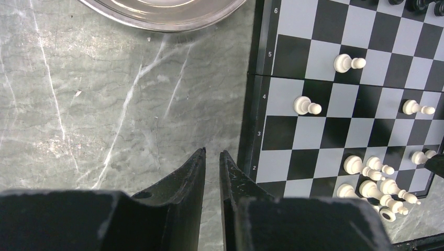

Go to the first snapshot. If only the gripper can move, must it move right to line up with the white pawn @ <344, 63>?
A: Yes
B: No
A
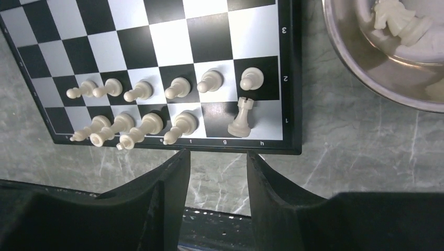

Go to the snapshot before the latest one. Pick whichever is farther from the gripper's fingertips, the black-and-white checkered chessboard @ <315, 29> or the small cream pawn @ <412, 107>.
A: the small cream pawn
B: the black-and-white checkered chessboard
A
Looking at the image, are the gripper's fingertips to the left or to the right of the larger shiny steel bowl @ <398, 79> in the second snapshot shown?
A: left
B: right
A
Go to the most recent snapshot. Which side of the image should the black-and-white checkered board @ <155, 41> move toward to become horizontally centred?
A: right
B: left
A
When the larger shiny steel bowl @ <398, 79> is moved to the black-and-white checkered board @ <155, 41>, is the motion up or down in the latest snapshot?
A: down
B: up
B
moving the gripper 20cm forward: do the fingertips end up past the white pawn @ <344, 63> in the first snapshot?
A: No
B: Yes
B
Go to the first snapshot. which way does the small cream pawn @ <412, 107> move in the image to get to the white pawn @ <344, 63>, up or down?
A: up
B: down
A
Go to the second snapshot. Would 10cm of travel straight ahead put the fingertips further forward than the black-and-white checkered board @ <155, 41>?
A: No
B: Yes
B
